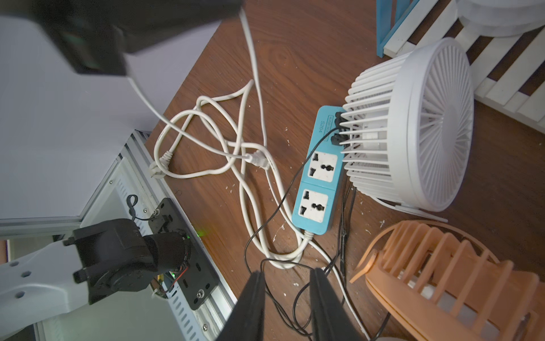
So how far away from us is the orange fan at pixel x=442, y=280 in this picture?
A) 1.5 inches B) 4.9 inches C) 3.3 inches D) 2.2 inches
B
Of the white fan at pixel x=413, y=118 and the white plug at pixel x=258, y=158, which one is farther from the camera?
A) the white fan B) the white plug
B
Based on this photo, what's the distance between the spot at x=230, y=201 and the power strip at pixel x=318, y=171?
A) 1.7 inches B) 0.9 inches C) 3.4 inches D) 6.7 inches
D
I want to know how far the power strip at pixel x=318, y=171 is from the camera.
A) 2.5 inches B) 3.9 inches C) 6.2 inches D) 9.8 inches
D
what depth is the spot at x=487, y=230 at
A) 13.7 inches B) 42.5 inches C) 7.8 inches D) 24.2 inches
C
Looking at this photo, is the spot at x=310, y=169 or the spot at x=440, y=262 farther from where the picture was taken?
A) the spot at x=310, y=169 B) the spot at x=440, y=262
A
Which is farther out, the spot at x=465, y=100 or the spot at x=157, y=272?
A) the spot at x=465, y=100 B) the spot at x=157, y=272
B
what is distance of the spot at x=230, y=201 to the camera
A) 36.9 inches B) 13.3 inches C) 22.1 inches
B
